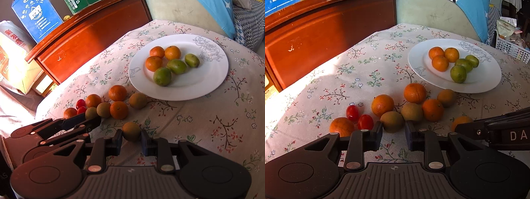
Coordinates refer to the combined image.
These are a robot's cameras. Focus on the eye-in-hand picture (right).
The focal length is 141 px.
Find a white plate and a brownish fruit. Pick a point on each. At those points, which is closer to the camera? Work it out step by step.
White plate: at (485, 80), depth ≈ 22.3 cm
Brownish fruit: at (392, 121), depth ≈ 16.0 cm
Comparison: 16.0 < 22.3
Closer: brownish fruit
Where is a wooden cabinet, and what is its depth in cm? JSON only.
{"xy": [319, 35], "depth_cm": 29.1}
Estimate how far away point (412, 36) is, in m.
0.40
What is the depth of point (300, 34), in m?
0.25
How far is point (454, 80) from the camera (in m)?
0.22
